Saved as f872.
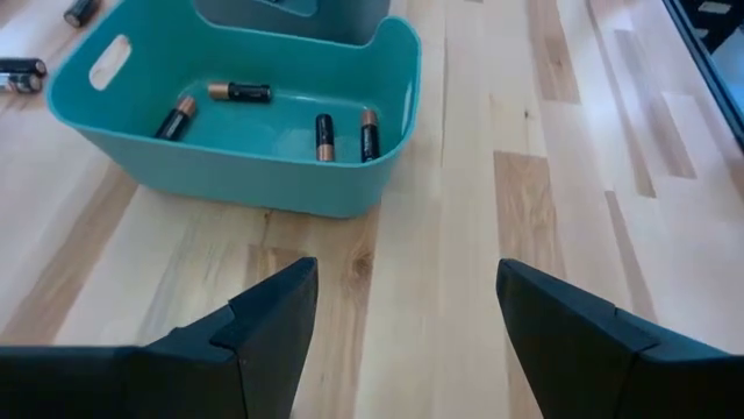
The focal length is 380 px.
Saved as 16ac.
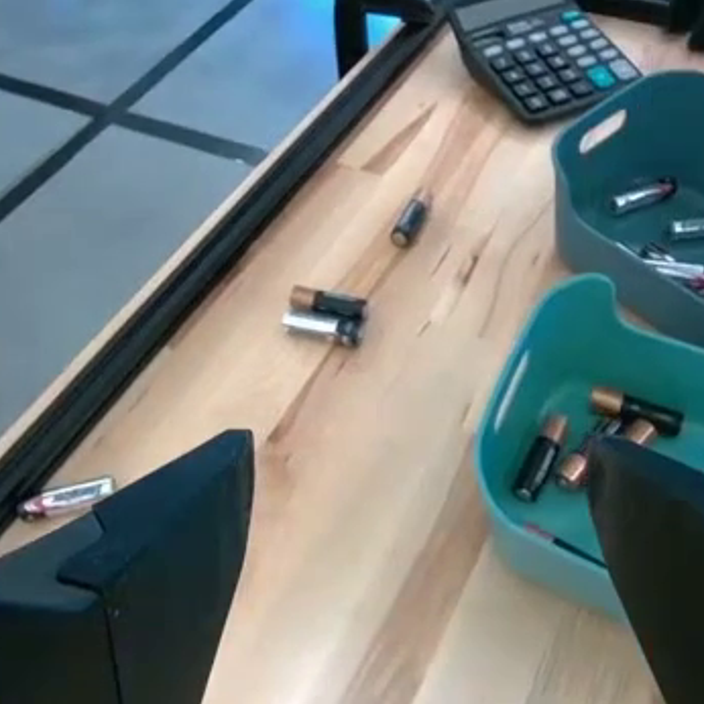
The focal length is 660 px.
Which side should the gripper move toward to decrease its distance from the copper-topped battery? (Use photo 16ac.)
right
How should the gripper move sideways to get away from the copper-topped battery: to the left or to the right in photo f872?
right
